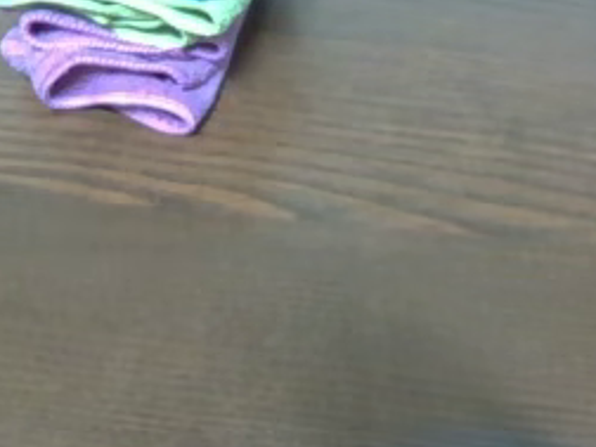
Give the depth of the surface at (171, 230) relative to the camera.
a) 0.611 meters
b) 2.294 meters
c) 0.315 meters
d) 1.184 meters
c
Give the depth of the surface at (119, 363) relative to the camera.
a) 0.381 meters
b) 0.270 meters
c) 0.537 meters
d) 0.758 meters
b
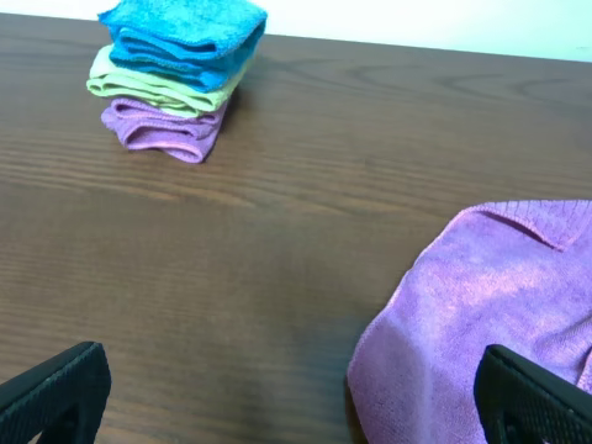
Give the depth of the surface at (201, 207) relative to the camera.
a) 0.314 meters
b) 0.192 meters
a
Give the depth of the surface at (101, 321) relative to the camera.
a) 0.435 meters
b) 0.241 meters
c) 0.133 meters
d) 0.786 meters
b
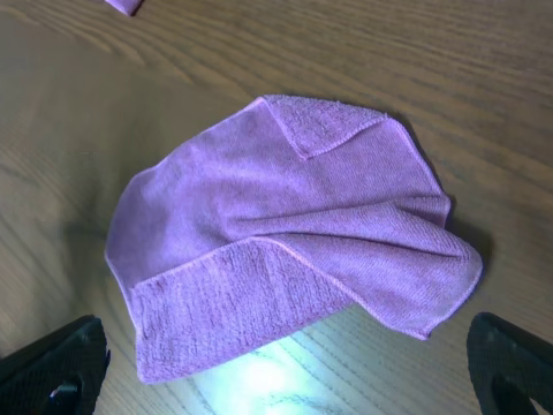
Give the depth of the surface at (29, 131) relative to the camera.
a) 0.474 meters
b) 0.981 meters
a
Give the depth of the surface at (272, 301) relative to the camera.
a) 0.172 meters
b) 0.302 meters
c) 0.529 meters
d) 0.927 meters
b
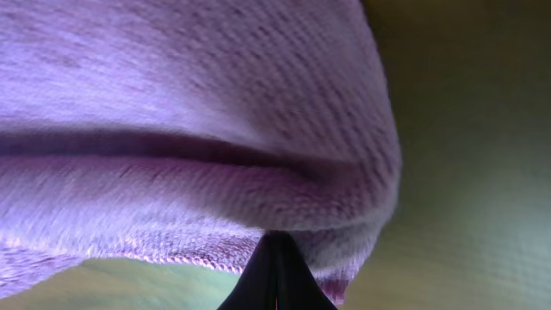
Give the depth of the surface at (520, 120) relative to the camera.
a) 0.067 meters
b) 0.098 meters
a
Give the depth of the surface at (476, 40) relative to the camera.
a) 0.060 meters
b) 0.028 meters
a
